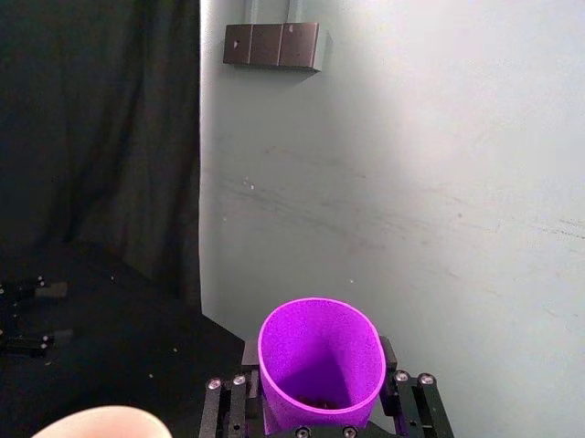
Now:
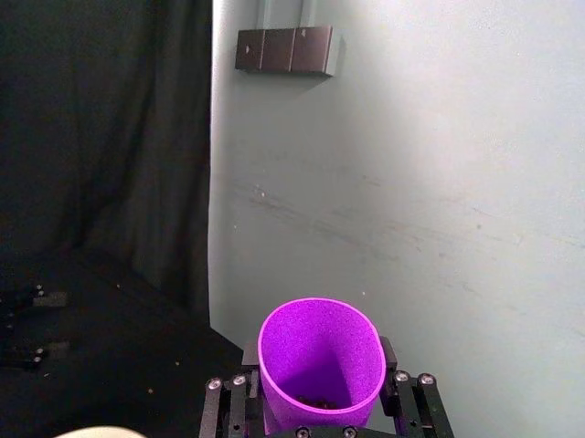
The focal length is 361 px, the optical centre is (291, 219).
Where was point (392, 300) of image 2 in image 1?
[379, 287]
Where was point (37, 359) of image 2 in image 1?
[43, 345]
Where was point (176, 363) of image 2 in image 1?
[174, 349]
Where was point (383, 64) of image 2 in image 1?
[368, 59]
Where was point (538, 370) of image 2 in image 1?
[514, 349]
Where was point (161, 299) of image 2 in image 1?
[155, 290]
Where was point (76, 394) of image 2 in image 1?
[78, 381]
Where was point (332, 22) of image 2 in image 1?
[318, 18]
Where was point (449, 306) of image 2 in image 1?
[432, 291]
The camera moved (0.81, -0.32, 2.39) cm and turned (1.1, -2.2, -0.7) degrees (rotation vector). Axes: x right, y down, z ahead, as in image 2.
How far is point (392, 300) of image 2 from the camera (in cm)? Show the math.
Match in image 1: (379, 287)
Lens distortion: small
With the camera's turn undone = (379, 287) rotated by (-1.1, 2.2, 0.7) degrees = (393, 296)
Disparity in y = 296 − 300 = -4 px, too small to triangulate
Estimated depth ≈ 73.4 cm
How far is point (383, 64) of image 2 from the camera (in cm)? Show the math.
Match in image 1: (368, 59)
Lens distortion: small
With the camera's turn undone = (368, 59) rotated by (-1.1, 2.2, 0.7) degrees = (384, 67)
Disparity in y = 67 − 64 = 3 px, too small to triangulate
Estimated depth ≈ 68.6 cm
